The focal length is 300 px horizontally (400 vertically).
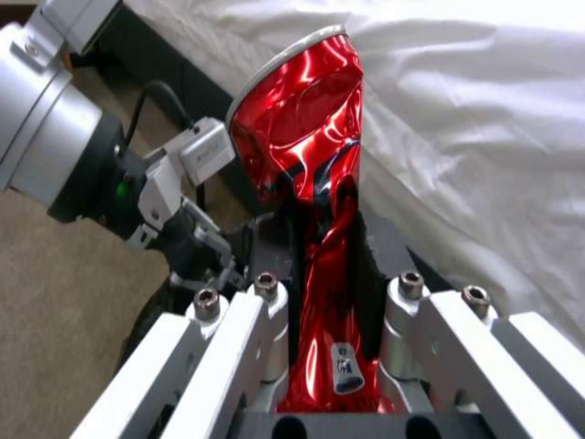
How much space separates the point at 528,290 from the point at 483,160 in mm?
98

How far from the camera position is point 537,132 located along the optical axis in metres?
0.237

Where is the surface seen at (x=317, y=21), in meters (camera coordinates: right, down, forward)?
(0.028, -0.180, 0.369)

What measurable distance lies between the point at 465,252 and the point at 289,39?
294mm

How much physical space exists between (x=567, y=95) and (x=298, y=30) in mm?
284

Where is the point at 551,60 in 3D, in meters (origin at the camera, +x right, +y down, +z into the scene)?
(0.201, -0.090, 0.233)

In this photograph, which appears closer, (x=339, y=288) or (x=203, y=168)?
(x=339, y=288)

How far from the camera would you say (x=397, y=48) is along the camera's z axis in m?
0.304

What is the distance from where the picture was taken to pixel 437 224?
1.026ft

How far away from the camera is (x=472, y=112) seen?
0.870ft

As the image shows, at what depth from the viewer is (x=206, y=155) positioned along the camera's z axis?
23.1 cm

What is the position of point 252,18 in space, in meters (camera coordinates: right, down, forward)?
(-0.062, -0.216, 0.437)

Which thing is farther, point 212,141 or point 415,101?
point 415,101

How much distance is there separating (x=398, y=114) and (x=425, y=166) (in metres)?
0.050

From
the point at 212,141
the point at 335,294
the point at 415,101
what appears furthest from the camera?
the point at 415,101

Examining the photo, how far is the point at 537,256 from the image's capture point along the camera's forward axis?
0.841 ft

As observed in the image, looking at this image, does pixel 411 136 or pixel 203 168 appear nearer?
pixel 203 168

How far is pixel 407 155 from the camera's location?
316 mm

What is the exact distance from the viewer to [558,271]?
24.6 cm

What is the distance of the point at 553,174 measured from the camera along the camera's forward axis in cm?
23.5

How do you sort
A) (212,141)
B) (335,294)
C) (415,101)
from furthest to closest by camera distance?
(415,101)
(212,141)
(335,294)

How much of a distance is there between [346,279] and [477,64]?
0.776ft

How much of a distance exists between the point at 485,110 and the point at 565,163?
65 millimetres
